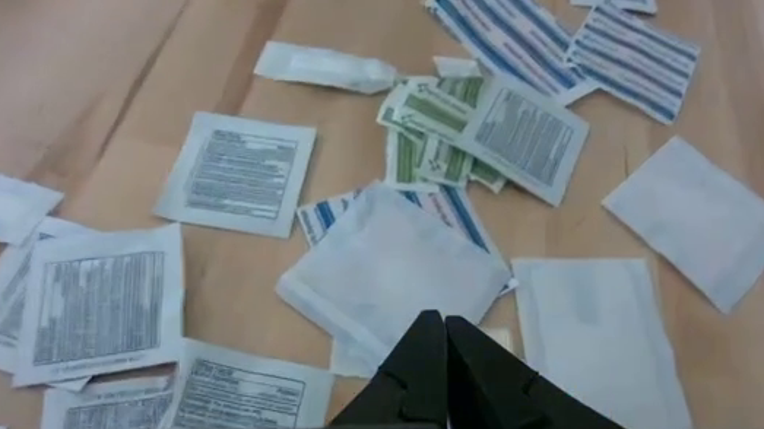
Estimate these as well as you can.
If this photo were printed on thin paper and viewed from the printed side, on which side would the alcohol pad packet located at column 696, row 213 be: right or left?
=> right
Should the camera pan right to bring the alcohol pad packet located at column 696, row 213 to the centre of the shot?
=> yes
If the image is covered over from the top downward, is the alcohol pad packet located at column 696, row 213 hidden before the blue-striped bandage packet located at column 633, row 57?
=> no
